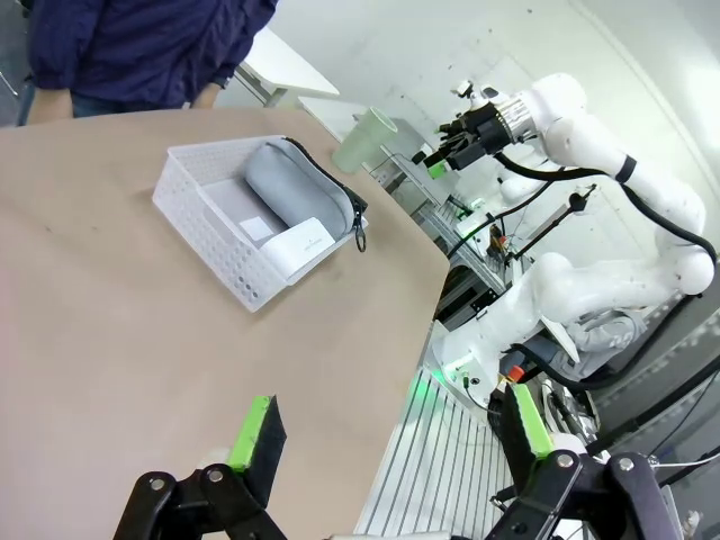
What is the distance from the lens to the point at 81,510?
20.7cm

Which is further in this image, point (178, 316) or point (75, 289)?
point (178, 316)

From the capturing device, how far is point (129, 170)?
46.0cm

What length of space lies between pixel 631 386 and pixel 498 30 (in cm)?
301.3

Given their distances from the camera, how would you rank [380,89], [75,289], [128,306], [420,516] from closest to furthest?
[75,289] < [128,306] < [420,516] < [380,89]

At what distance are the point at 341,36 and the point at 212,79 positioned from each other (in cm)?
246.6

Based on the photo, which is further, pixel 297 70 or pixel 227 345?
pixel 297 70

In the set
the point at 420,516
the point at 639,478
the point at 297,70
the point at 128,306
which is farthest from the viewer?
the point at 297,70

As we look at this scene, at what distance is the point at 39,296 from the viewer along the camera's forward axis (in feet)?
0.923

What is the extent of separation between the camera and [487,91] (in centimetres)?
68.3

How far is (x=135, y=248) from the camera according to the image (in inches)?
15.64

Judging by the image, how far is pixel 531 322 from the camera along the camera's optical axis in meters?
0.877

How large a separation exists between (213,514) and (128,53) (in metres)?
0.622

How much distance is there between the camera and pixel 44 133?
0.375m

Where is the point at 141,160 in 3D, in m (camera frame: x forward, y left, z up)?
(0.485, 0.298, 0.157)

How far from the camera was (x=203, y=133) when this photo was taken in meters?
0.638

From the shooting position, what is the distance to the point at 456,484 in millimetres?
725

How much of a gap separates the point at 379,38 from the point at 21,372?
314.7cm

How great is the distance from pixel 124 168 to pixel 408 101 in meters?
2.741

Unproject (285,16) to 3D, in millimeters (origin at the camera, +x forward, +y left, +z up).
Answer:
(2435, 525, 1827)

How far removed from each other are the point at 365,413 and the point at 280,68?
1.182 m

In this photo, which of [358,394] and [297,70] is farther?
[297,70]

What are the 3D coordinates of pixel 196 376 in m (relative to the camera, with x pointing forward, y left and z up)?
(0.361, 0.156, -0.096)
